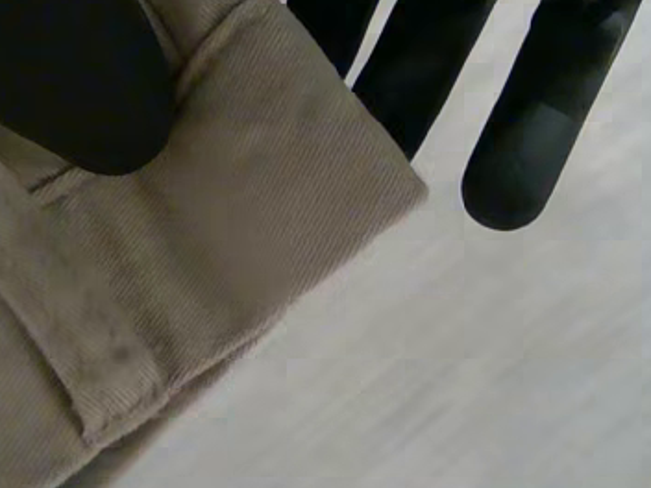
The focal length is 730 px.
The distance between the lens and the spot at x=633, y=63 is 0.55 m.
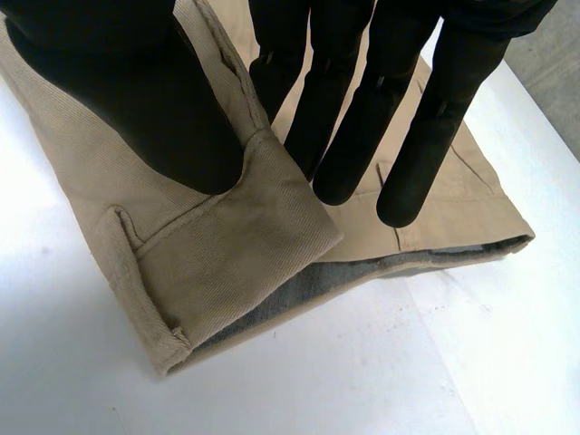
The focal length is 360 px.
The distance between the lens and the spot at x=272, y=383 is 0.15 m.
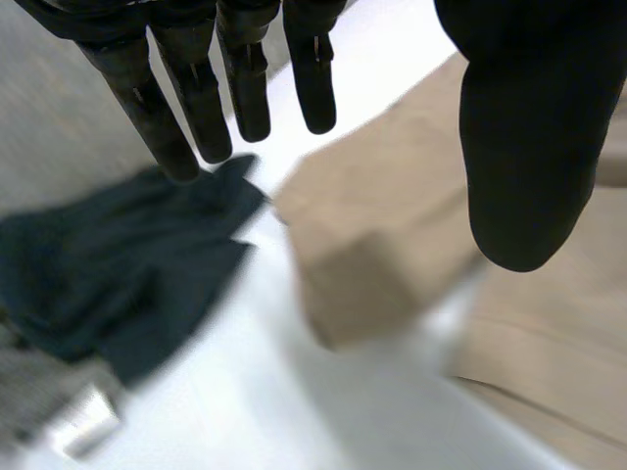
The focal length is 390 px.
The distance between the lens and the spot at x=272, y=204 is 0.42 m.
